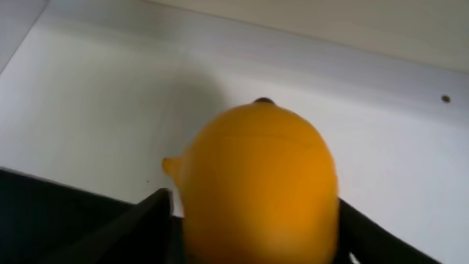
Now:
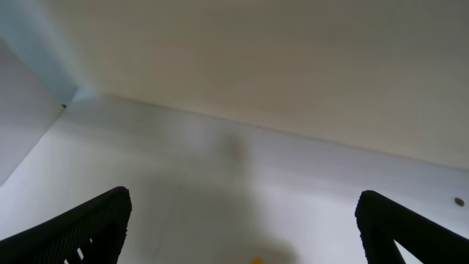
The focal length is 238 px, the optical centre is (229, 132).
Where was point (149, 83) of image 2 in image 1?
out of view
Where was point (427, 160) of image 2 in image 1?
[425, 60]
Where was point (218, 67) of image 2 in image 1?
out of view
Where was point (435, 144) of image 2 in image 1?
[437, 38]
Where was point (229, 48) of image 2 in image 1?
out of view
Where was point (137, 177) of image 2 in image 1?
[131, 71]
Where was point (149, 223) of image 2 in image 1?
[146, 111]
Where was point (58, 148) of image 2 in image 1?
[49, 42]
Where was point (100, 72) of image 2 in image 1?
out of view
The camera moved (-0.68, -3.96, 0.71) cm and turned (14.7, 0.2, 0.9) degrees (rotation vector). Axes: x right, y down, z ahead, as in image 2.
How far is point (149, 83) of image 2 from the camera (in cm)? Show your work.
Same point in image 1: out of view, so can't triangulate
Estimated depth ≈ 24.2 cm
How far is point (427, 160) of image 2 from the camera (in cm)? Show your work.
Same point in image 1: (425, 60)
Lens distortion: small
Corrected for the turn = (425, 60) rotated by (-14.7, -0.2, -0.9) degrees = (414, 120)
Parallax in y = 120 - 160 = -40 px
Pixels from centre = 120 - 132 = -12 px
Depth = (focal length · move down - pixels from centre · move ahead) / parallax = (238 · (-3.96) - (-12) · 0.71) / (-40) = (-942.48 - (-8.52)) / (-40) = -933.96 / (-40) = 23.3 cm
